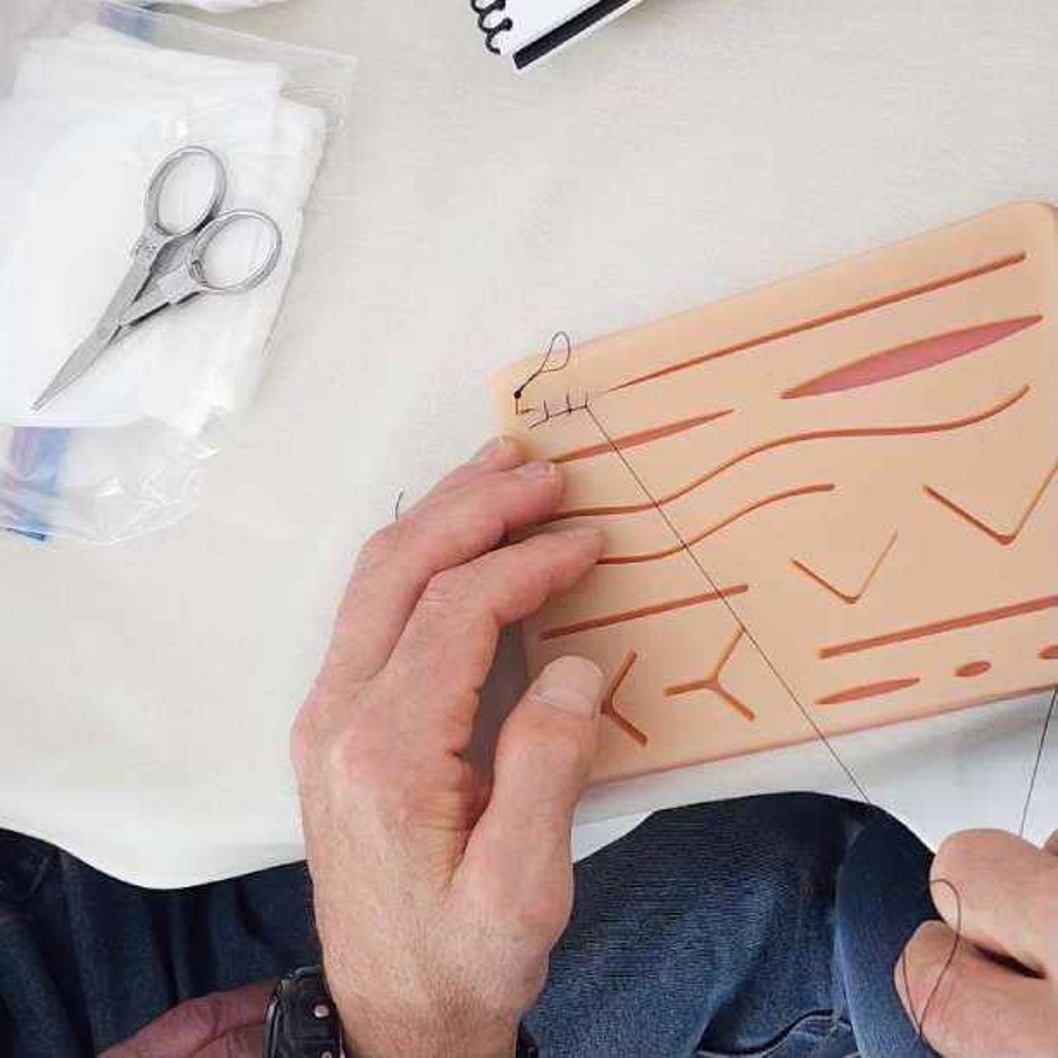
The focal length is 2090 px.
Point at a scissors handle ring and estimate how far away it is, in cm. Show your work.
Position in the image: (214, 232)
Edge pixels: (192, 273), (278, 230)
Span in pixels = √((278 − 192)² + (273 − 230)²) = 96 px
Physical span ≈ 3.0 cm
Depth = focal length × physical span ÷ span in pixels = 2090 × 3.0 ÷ 96 = 65.3 cm
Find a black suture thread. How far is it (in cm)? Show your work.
Position in the image: (730, 608)
Edge pixels: (589, 408), (872, 805)
Span in pixels = √((872 − 589)² + (805 − 408)²) = 488 px
Physical span ≈ 14.0 cm
Depth = focal length × physical span ÷ span in pixels = 2090 × 14.0 ÷ 488 = 60.0 cm
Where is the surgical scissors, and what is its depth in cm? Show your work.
Position in the image: (168, 264)
Edge pixels: (37, 409), (226, 171)
Span in pixels = √((226 − 37)² + (409 − 171)²) = 304 px
Physical span ≈ 9.5 cm
Depth = focal length × physical span ÷ span in pixels = 2090 × 9.5 ÷ 304 = 65.3 cm
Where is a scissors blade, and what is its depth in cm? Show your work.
Position in the image: (99, 333)
Edge pixels: (38, 409), (151, 263)
Span in pixels = √((151 − 38)² + (409 − 263)²) = 185 px
Physical span ≈ 5.8 cm
Depth = focal length × physical span ÷ span in pixels = 2090 × 5.8 ÷ 185 = 65.5 cm
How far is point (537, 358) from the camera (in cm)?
63.1
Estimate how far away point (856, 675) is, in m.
0.59
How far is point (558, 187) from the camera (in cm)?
64.1
